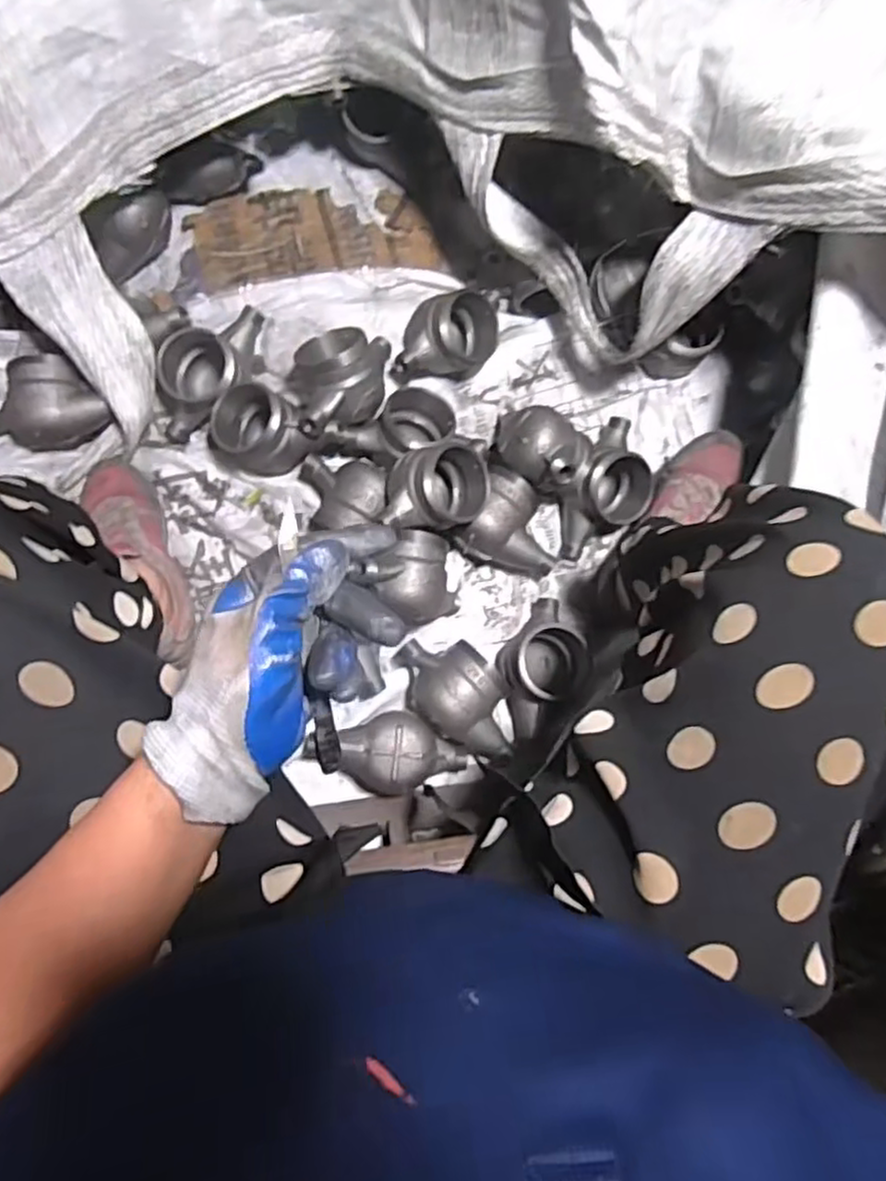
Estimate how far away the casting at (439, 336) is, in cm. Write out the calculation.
Opposite edges: (403, 336), (499, 336)
Actual size ≈ 10.5 cm
Size in pixels = 499 − 403 = 96 px
Focal length ≈ 720 px
Distance from the camera = focal length × actual size ÷ size in pixels = 720 × 10.5 ÷ 96 = 78.8 cm
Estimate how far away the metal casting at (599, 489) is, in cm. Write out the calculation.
Opposite edges: (627, 421), (562, 558)
Actual size ≈ 16.9 cm
Size in pixels = √((627 − 562)² + (558 − 421)²) = 152 px
Distance from the camera = focal length × actual size ÷ size in pixels = 720 × 16.9 ÷ 152 = 80.1 cm
